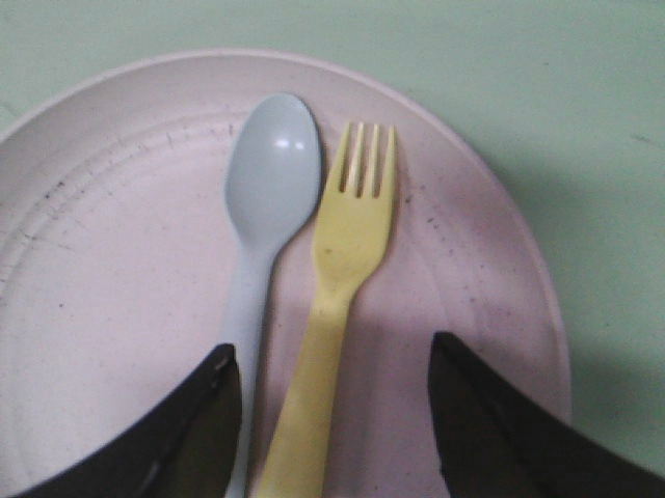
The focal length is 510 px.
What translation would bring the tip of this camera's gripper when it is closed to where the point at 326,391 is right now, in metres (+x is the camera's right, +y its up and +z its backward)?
(-0.004, -0.016, -0.044)

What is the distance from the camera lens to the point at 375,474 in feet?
0.536

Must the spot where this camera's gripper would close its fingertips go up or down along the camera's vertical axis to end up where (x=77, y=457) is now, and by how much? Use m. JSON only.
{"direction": "down", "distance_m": 0.038}

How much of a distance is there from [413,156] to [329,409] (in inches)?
3.51

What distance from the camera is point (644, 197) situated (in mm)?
183

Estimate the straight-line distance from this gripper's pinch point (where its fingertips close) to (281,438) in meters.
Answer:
0.054

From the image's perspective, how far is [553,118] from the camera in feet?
0.624

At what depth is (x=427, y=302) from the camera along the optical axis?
0.176 m

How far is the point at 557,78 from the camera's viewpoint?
194 millimetres

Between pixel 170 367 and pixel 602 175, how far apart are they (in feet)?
0.539

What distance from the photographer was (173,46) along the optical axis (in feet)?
0.655

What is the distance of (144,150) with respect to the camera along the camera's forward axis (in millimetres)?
186

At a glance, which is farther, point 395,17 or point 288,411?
point 395,17

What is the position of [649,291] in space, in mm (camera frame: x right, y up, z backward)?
(109, -18, -176)

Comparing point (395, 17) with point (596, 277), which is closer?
point (596, 277)

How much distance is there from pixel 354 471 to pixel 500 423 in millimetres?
100

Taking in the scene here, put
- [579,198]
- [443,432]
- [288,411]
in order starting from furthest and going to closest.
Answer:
[579,198]
[288,411]
[443,432]

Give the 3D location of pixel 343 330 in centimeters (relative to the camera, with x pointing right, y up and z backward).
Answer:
(0.4, -3.0, -16.6)

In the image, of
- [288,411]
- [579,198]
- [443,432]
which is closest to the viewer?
[443,432]

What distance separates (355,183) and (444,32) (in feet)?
0.237

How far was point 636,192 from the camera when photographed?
0.184 m

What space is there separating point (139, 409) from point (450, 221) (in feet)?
0.396

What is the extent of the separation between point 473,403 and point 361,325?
0.089 meters

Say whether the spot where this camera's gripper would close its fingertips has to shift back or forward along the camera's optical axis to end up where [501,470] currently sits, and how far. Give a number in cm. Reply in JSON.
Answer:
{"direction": "back", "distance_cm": 4.3}

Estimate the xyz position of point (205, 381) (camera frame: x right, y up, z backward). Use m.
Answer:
(-0.023, -0.026, -0.093)

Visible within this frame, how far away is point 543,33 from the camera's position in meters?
0.198
